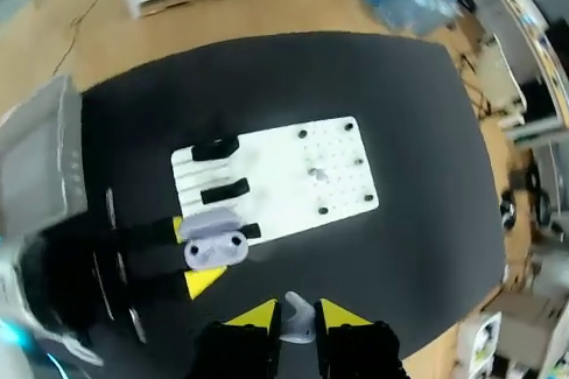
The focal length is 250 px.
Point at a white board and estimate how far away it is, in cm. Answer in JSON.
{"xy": [308, 175], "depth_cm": 36.5}
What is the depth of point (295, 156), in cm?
36.1
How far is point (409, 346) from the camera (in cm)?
42.0
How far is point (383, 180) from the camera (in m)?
0.405
